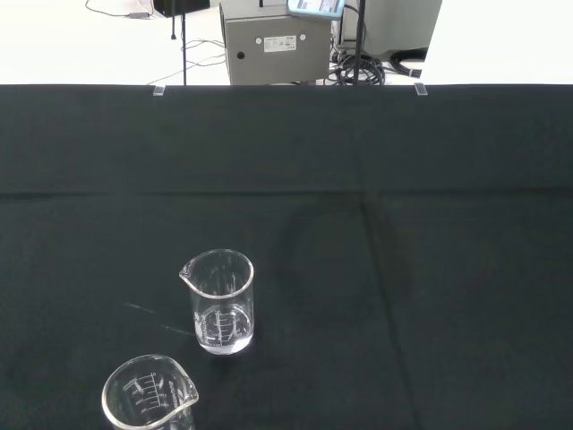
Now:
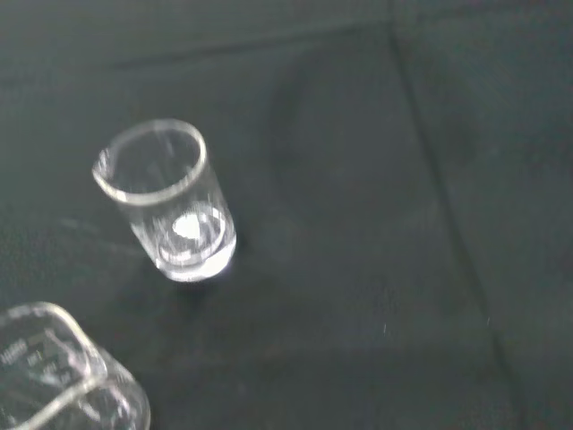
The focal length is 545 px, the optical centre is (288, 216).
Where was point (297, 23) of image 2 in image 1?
[298, 183]
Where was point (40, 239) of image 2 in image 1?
[113, 315]
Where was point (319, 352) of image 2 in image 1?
[307, 409]
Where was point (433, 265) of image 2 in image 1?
[382, 361]
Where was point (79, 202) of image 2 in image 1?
[140, 291]
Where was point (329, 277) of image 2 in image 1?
[316, 361]
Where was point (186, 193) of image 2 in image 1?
[235, 296]
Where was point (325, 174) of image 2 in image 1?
[314, 292]
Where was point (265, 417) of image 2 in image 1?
out of view
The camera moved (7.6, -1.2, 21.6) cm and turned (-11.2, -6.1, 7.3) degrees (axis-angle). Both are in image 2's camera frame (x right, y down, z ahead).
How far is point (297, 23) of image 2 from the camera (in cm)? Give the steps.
In image 1: (298, 183)
Lens distortion: small
Without the rotation = (298, 183) rotated by (11.2, 6.1, -7.3) degrees = (346, 68)
Shift in x = 346 - 297 = 49 px
Pixels from centre = 346 - 288 = 58 px
Depth = (focal length * move right - pixels from centre * move ahead) / shift = (545 * 7.6 - 58 * 21.6) / 49 = (4142 - 1252.8) / 49 = 2889.2 / 49 = 59.0 cm
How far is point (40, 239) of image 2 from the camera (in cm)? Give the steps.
In image 1: (113, 315)
Lens distortion: small
Without the rotation = (113, 315) rotated by (11.2, 6.1, -7.3) degrees = (184, 223)
Shift in x = 184 - 40 = 144 px
Pixels from centre = 184 - 288 = -104 px
Depth = (focal length * move right - pixels from centre * move ahead) / shift = (545 * 7.6 - (-104) * 21.6) / 144 = (4142 - (-2246.4)) / 144 = 6388.4 / 144 = 44.4 cm
